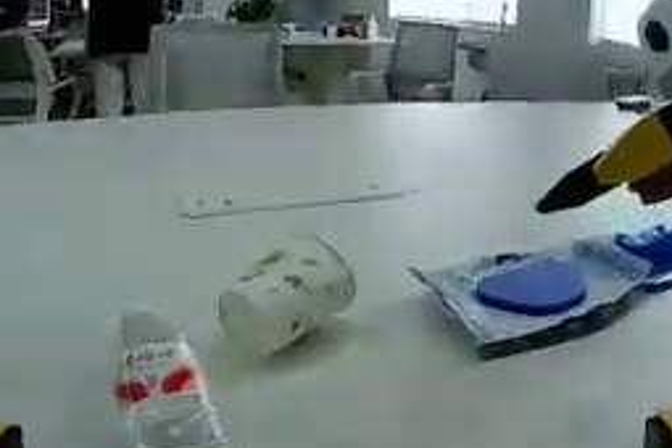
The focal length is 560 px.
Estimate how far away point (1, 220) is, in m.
0.569
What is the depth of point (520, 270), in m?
0.475
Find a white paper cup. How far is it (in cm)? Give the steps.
Position in the image: (301, 283)
Endpoints: (225, 331), (344, 258)
Apparent size = √((344 - 225)² + (331 - 258)²) = 140 px
Real size ≈ 9.8 cm
Depth = focal length · real size / apparent size = 560 · 9.8 / 140 = 39.2 cm
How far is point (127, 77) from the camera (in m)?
2.700
